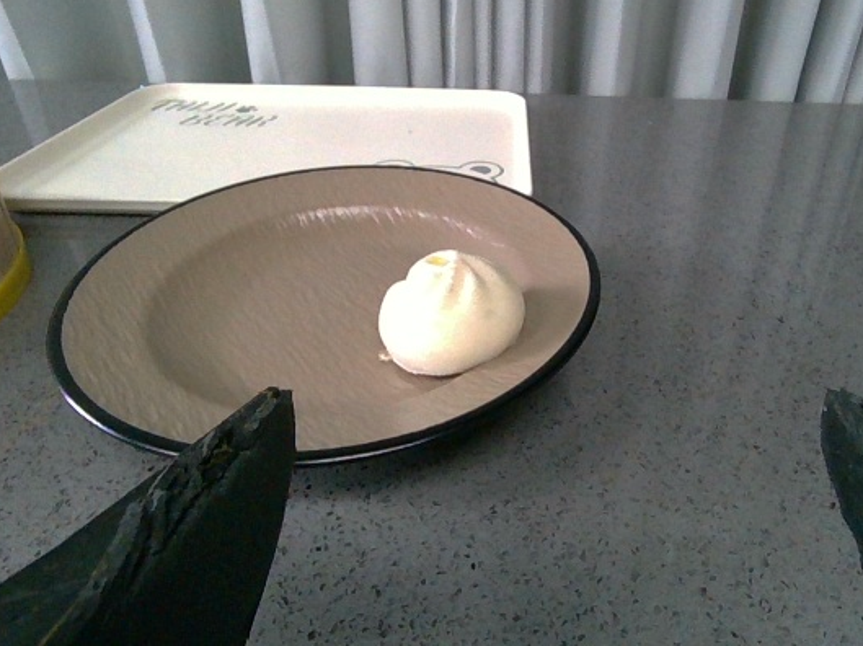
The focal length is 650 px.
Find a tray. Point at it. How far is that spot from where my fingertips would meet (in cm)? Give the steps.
Where the fingertips would meet: pixel (542, 408), depth ≈ 10.0 cm
Tray: pixel (170, 144), depth ≈ 54.8 cm
Forward = object depth - fingertip depth = 54.8 - 10.0 = 44.8 cm
Right of the fingertips ≈ -28.0 cm
Down from the fingertips ≈ -12.3 cm
Distance = √(forward² + right² + down²) = √(44.8² + (-28.0)² + (-12.3)²) = 54.2 cm
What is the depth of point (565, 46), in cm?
69.4
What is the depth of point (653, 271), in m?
0.380
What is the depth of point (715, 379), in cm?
29.7
